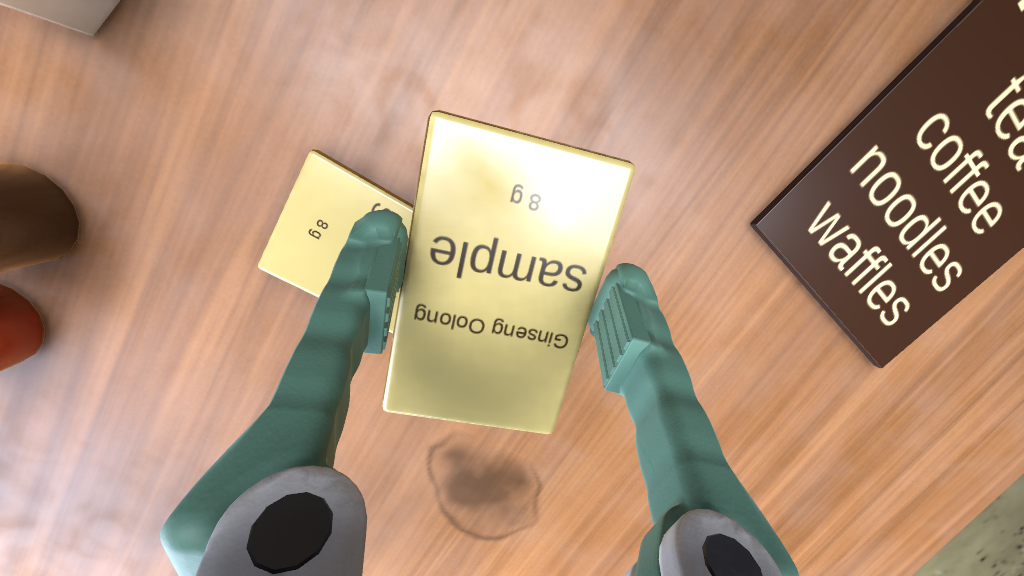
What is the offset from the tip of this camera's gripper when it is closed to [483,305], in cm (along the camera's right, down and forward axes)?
(-0.8, 1.0, 0.0)

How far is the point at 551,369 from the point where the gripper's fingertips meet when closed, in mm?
41

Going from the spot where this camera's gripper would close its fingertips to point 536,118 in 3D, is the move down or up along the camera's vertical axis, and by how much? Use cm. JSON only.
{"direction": "up", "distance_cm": 8.3}

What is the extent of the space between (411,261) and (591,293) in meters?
0.064

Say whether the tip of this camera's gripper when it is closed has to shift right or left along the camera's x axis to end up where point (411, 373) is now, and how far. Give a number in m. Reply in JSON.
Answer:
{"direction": "left", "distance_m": 0.035}

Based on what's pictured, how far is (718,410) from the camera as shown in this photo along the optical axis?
0.867 feet

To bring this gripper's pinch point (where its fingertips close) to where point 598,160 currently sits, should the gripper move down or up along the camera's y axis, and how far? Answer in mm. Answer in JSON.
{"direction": "up", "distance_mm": 37}

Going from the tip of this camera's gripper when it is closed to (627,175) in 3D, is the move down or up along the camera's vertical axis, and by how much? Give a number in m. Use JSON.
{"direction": "up", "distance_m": 0.033}

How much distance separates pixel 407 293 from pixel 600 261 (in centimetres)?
6.8

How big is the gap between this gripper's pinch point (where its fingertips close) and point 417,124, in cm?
10.7

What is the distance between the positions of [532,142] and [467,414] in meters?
0.102

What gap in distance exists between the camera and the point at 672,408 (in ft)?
0.291

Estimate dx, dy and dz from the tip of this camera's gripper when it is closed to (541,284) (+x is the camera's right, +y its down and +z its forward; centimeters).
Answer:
(1.3, 0.3, 0.0)

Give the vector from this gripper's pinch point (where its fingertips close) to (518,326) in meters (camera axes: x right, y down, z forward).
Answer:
(0.005, 0.018, 0.004)

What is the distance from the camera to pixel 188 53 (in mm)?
175

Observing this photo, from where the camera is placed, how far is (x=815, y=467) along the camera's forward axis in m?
0.289

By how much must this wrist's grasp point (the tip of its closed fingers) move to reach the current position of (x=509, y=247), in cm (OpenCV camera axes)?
(0.2, -1.0, -0.5)

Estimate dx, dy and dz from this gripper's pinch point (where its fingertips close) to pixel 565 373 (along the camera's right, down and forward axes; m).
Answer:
(0.023, 0.037, 0.012)

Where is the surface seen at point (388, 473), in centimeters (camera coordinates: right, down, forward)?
(-8.2, 12.3, 25.4)

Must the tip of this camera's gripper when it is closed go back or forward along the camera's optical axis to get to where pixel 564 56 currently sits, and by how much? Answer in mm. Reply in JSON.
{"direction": "forward", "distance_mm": 54}
